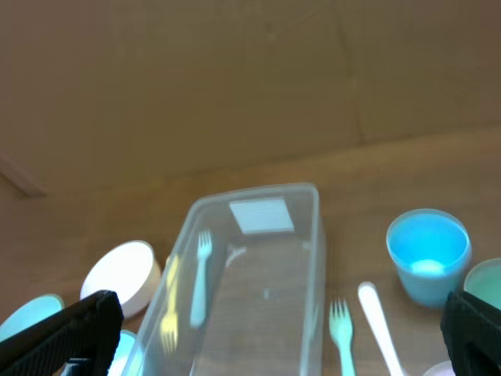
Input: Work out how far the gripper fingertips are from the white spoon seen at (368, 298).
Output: Approx. 33.8 centimetres
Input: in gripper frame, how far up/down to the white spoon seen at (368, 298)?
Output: 21.4 centimetres down
